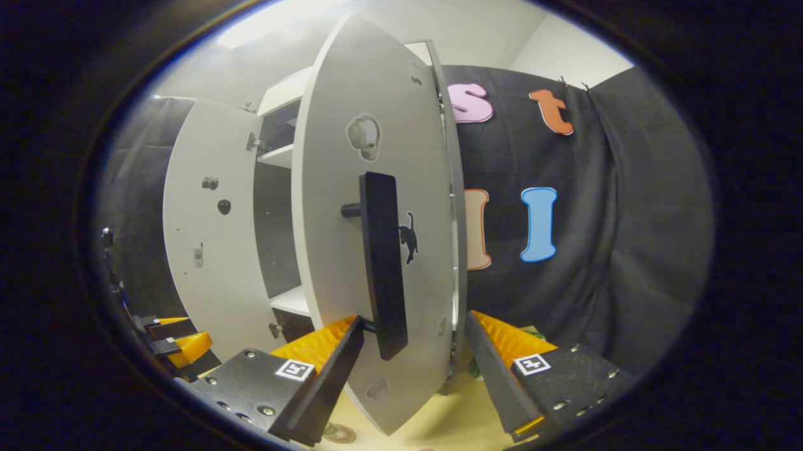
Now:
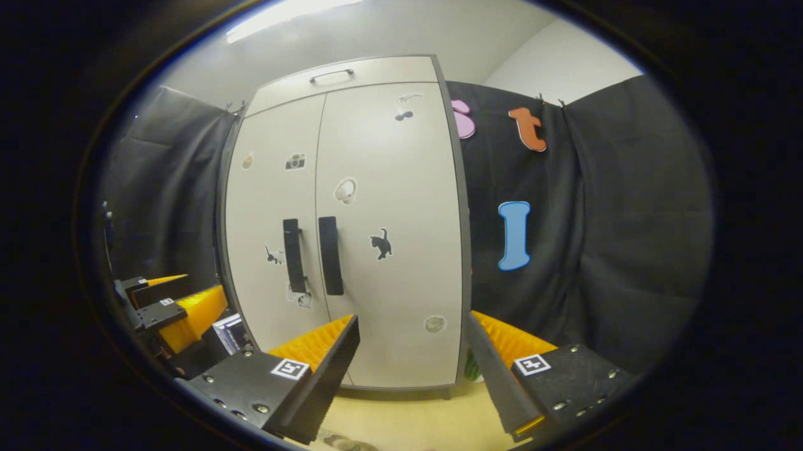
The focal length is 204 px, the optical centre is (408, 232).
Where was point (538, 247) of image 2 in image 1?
[565, 238]
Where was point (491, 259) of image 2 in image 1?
[513, 249]
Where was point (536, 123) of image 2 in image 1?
[560, 106]
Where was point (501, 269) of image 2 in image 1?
[523, 261]
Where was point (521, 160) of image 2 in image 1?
[546, 144]
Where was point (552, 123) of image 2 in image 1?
[578, 106]
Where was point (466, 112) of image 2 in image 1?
[482, 95]
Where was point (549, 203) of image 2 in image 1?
[579, 190]
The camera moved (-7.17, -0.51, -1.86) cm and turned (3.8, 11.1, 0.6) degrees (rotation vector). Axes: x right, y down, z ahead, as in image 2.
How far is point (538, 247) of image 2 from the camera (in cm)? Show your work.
Same point in image 1: (565, 238)
Lens distortion: too large to triangulate
Depth by eye ~ 70.9 cm
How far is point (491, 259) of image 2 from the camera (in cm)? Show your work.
Same point in image 1: (513, 249)
Lens distortion: too large to triangulate
Depth by eye ~ 71.1 cm
